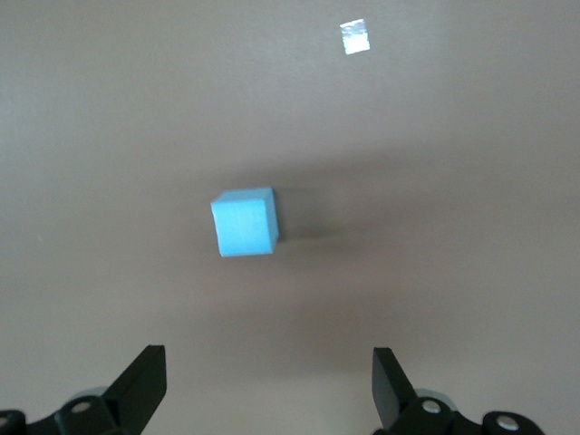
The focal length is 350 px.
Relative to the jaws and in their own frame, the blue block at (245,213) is 0.041 metres to the left, 0.052 metres up and 0.215 metres forward.
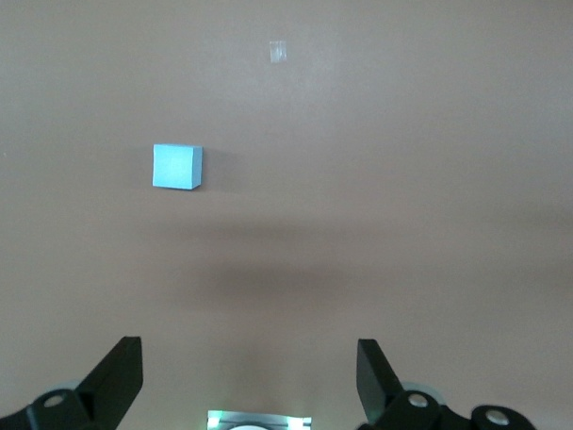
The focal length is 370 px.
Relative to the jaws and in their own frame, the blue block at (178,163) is 0.129 metres to the left, 0.094 metres up and 0.373 metres forward.
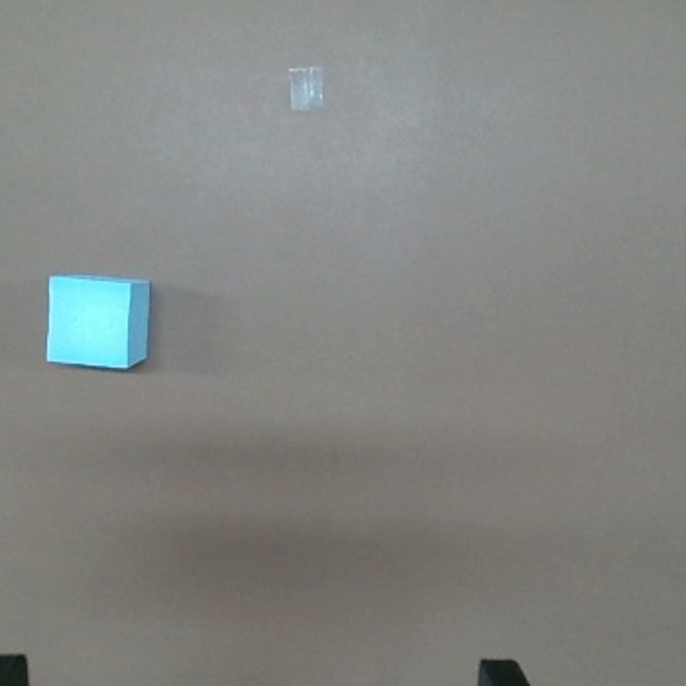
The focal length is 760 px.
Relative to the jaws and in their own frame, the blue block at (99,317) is 0.134 metres to the left, 0.077 metres up and 0.378 metres forward.
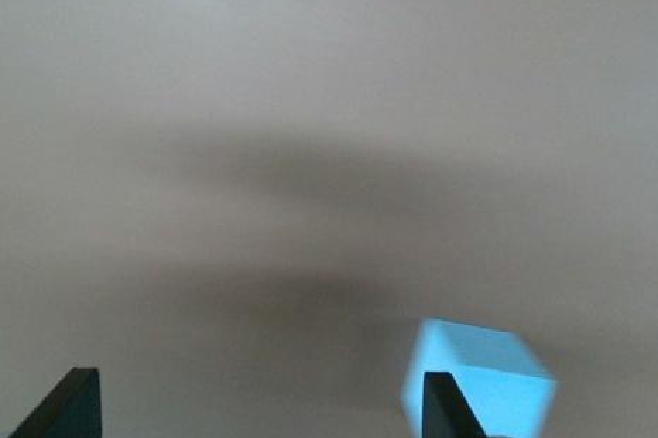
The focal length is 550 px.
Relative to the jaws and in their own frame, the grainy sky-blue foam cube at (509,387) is 0.129 metres to the right, 0.071 metres down and 0.138 metres forward.
